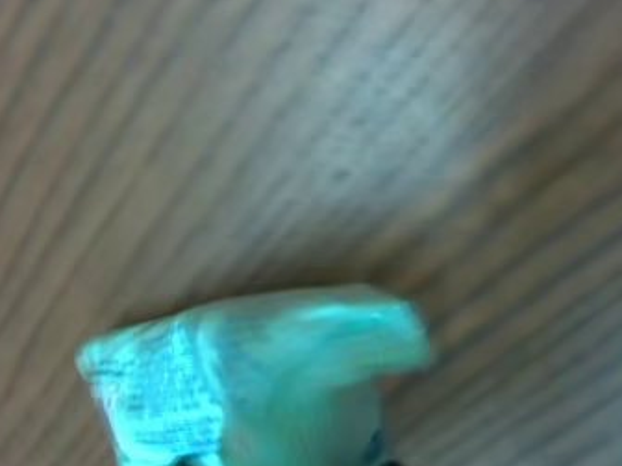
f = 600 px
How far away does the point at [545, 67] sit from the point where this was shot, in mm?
~129 millimeters
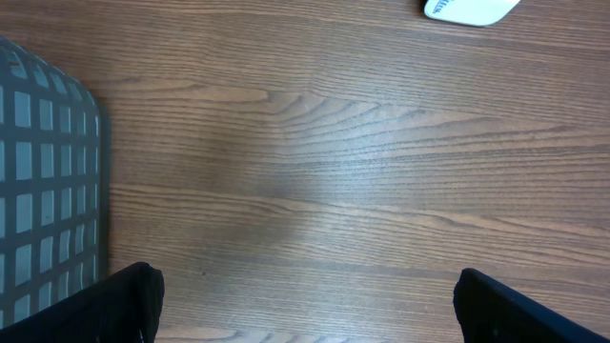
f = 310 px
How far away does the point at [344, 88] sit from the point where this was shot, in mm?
~361 millimeters
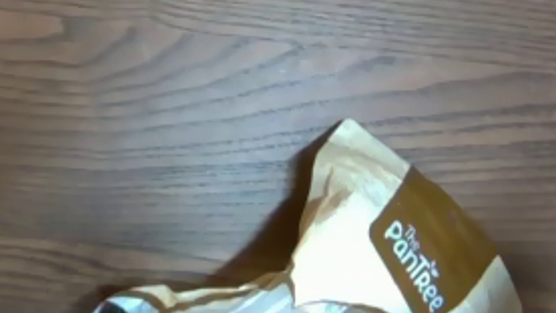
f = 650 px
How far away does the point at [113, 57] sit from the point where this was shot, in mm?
~351 millimeters
